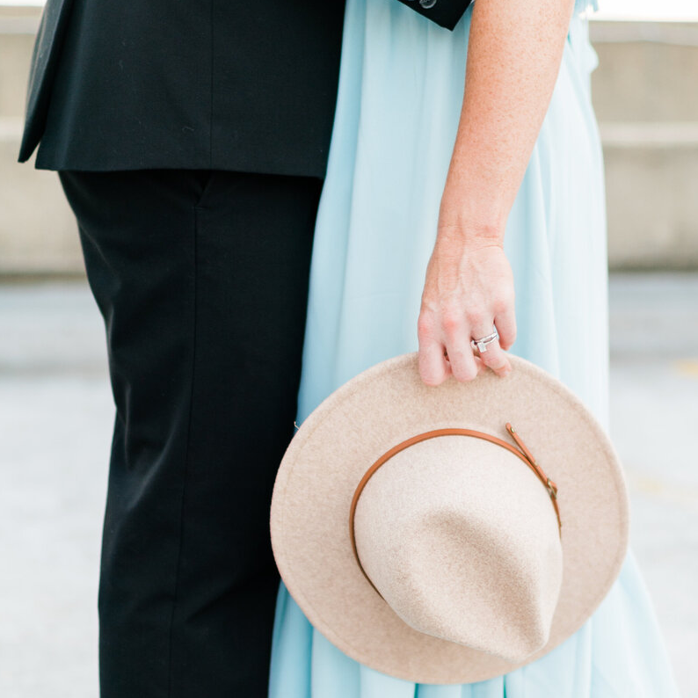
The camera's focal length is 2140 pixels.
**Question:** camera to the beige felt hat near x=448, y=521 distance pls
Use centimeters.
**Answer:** approx. 201.5 centimeters

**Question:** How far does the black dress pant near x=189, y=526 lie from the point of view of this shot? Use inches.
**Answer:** approx. 85.0 inches

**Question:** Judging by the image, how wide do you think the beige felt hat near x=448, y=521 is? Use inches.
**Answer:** approx. 13.7 inches

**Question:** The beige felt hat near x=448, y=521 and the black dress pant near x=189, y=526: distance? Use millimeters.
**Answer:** approx. 298 millimeters

